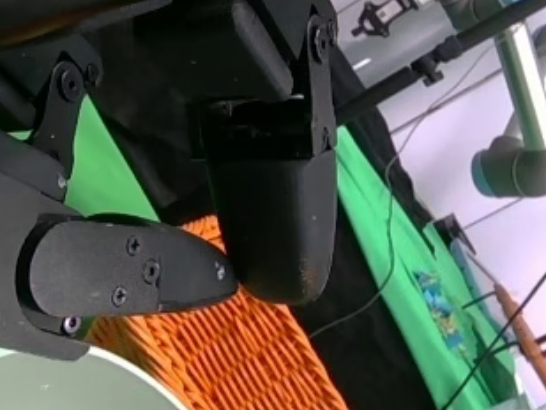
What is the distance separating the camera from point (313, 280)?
0.156m

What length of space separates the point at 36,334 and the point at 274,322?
1.231 ft

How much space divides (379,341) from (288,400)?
509 millimetres

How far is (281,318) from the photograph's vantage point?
480 mm

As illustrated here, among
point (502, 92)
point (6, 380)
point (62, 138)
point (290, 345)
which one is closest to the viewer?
point (62, 138)

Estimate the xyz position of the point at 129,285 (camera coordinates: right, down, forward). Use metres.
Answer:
(-0.026, 0.015, 0.127)

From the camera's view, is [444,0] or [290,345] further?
[444,0]

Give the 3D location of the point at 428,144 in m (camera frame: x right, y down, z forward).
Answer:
(0.450, -0.179, 2.036)

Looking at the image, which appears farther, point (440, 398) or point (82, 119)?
point (440, 398)

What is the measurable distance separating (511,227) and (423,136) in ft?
1.247

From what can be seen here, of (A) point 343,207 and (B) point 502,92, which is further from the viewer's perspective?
(B) point 502,92

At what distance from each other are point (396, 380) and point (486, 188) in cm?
80.1

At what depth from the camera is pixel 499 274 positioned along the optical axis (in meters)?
2.141

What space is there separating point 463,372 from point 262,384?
61.5 cm

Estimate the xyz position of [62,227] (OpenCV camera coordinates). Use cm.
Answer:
(-3.4, 0.4, 11.2)

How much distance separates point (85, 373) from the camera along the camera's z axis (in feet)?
0.839

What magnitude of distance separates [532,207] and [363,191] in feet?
3.933

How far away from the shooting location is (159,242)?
135 millimetres

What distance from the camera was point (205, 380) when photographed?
1.546 ft

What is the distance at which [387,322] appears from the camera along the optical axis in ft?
3.182

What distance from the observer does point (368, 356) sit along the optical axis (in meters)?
0.968

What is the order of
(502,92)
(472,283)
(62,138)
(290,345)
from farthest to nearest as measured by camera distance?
(502,92) → (472,283) → (290,345) → (62,138)

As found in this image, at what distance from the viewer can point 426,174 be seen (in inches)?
81.05
